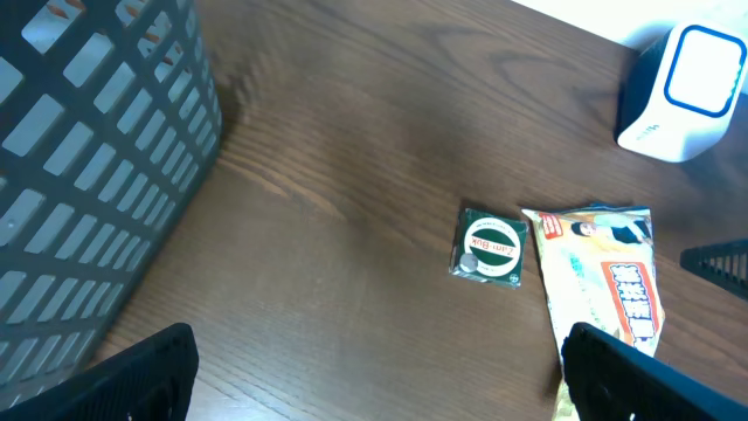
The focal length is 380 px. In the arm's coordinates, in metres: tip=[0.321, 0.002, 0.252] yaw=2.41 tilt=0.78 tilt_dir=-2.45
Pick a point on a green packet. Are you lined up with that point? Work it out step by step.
Green packet: pixel (489, 239)
Spot straight below the gripper: (333, 337)
Gap right in the picture: about 0.141 m
Gap up in the picture: about 0.090 m
Picture right, in the arm's axes = (cos(yaw), sin(yaw)) = (cos(2.41), sin(2.41)) = (-0.744, 0.668)
Picture up, in the arm's axes = (-sin(yaw), cos(yaw)) = (-0.668, -0.744)
Move = gap right * picture right + gap up * picture up = 0.141 * (-0.744, 0.668) + 0.090 * (-0.668, -0.744) = (-0.165, 0.027) m
Target = tip + move = (0.321, 0.002) + (-0.165, 0.027) = (0.156, 0.029) m
Length of the move = sqrt((-0.165)^2 + 0.027^2) = 0.167 m
Lined up (within 0.02 m)? 0.167 >= 0.02, so no
